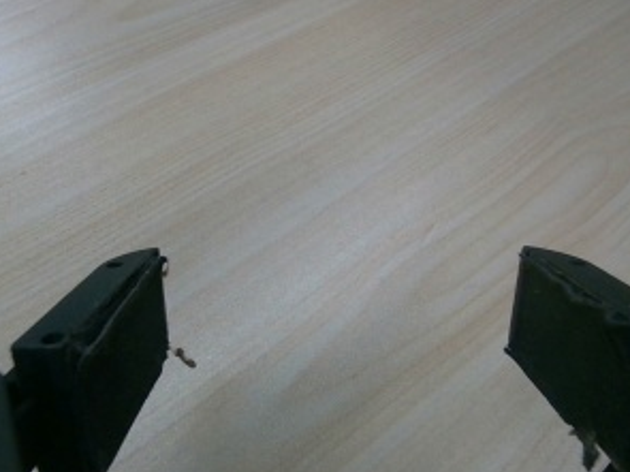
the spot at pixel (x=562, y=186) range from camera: 174 millimetres
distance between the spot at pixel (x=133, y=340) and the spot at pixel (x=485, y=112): 165 millimetres
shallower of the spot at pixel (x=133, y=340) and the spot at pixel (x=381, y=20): the spot at pixel (x=133, y=340)
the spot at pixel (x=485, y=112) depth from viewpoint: 191 millimetres
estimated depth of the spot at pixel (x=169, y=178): 160 millimetres
